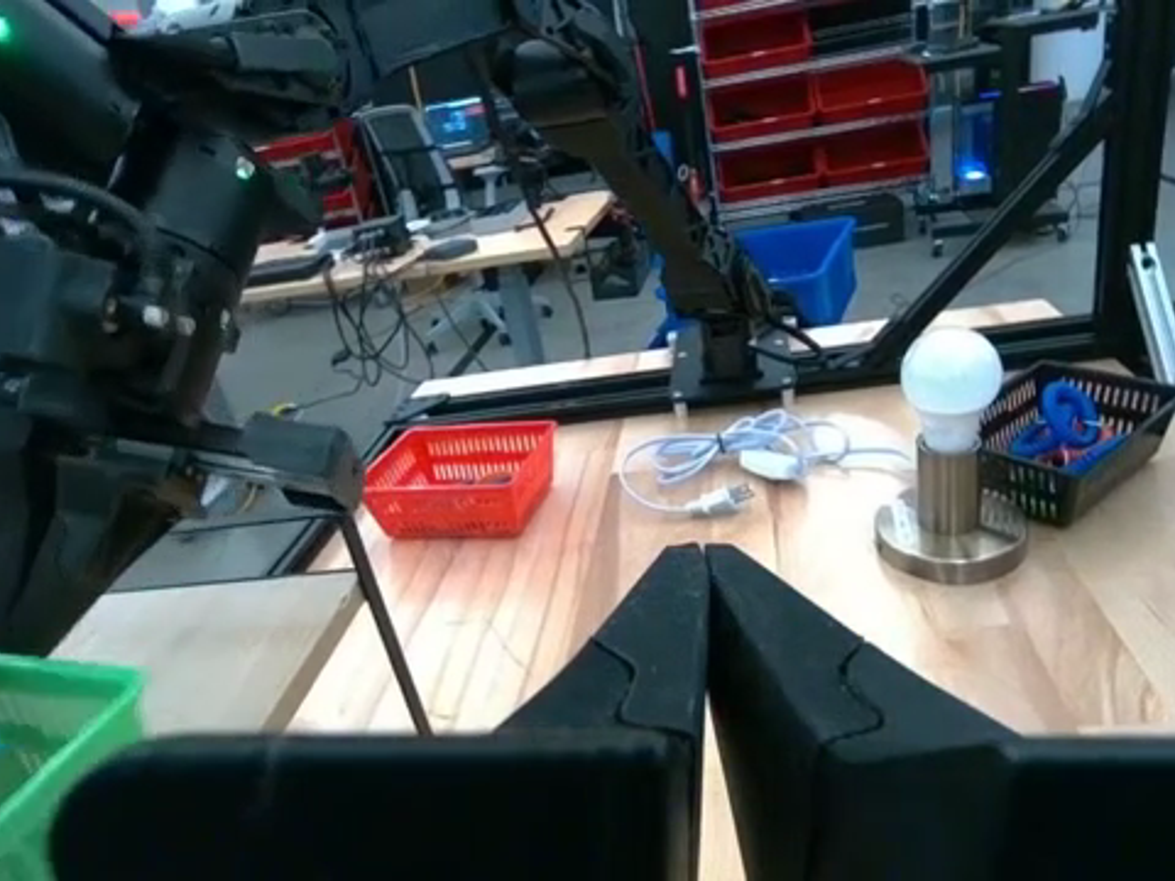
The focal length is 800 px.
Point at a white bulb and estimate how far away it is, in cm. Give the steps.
Position in the image: (951, 375)
Edge pixels: (952, 329), (952, 451)
Span in the image = 451 - 329 = 122 px
Real span: about 7.7 cm
Depth = focal length * real span / span in the image = 800 * 7.7 / 122 = 50.5 cm
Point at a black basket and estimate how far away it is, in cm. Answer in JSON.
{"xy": [1053, 493], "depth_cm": 52.5}
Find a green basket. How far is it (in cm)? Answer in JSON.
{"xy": [57, 706], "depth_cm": 24.8}
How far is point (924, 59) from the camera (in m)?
3.69
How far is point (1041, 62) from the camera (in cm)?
380.8
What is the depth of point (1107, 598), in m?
0.47
